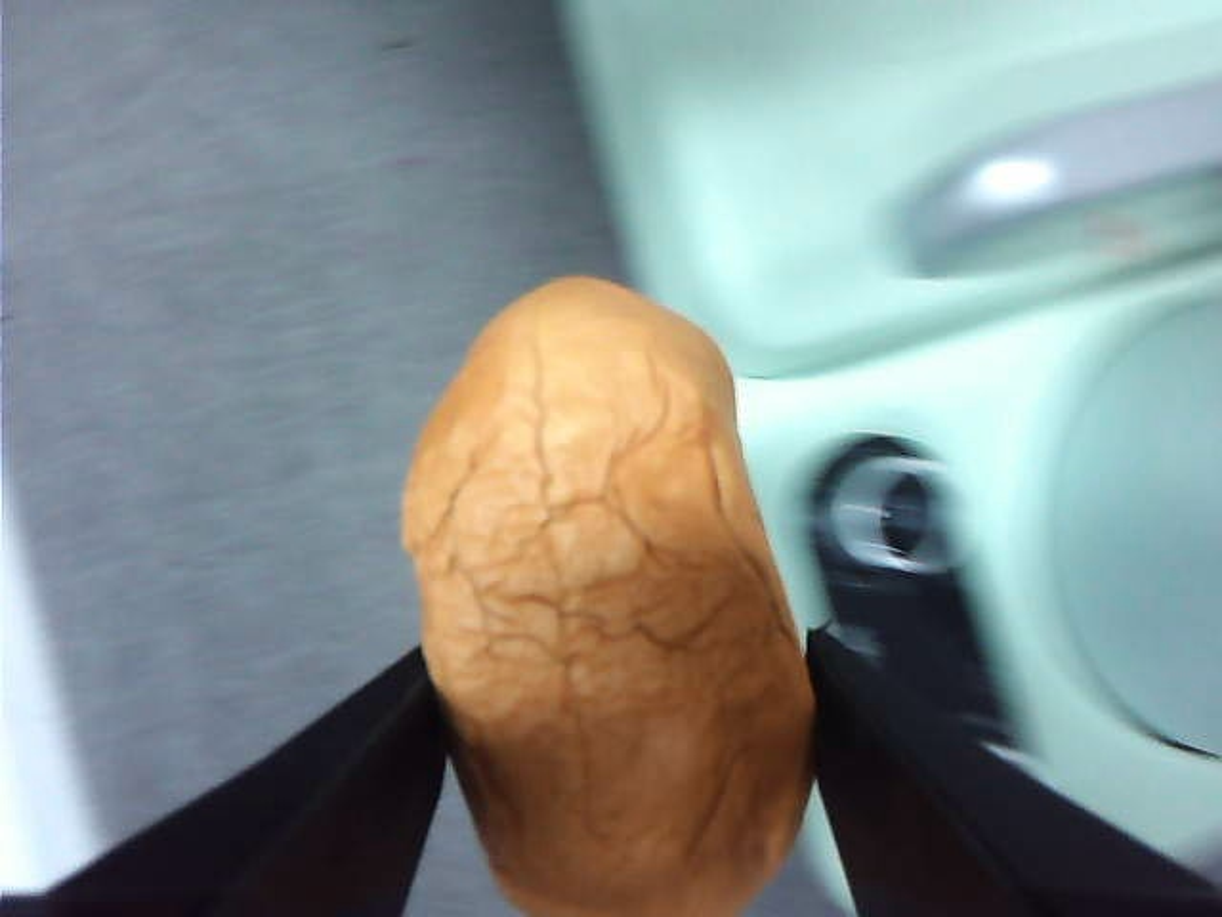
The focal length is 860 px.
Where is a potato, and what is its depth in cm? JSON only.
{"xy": [613, 650], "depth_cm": 9.1}
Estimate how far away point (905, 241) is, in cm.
22.7
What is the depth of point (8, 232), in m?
0.280
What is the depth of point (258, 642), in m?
0.279
